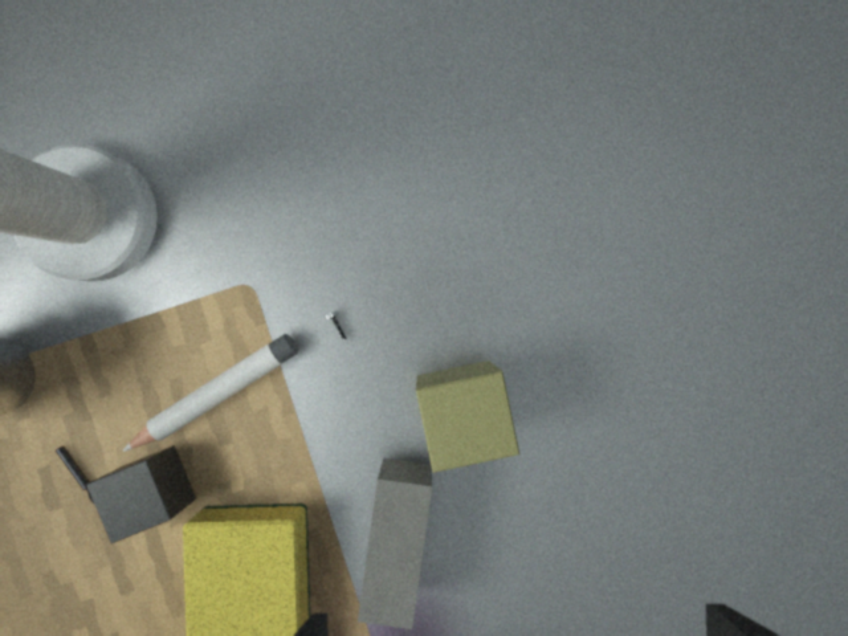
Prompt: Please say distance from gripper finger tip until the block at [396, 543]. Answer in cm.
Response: about 26 centimeters

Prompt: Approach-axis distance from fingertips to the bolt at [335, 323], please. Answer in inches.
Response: about 11 inches

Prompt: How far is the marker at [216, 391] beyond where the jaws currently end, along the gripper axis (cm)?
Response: about 28 centimeters

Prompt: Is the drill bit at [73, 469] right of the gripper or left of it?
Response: left

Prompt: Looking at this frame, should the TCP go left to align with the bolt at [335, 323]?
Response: yes

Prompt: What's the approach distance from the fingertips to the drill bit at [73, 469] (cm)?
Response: about 29 centimeters

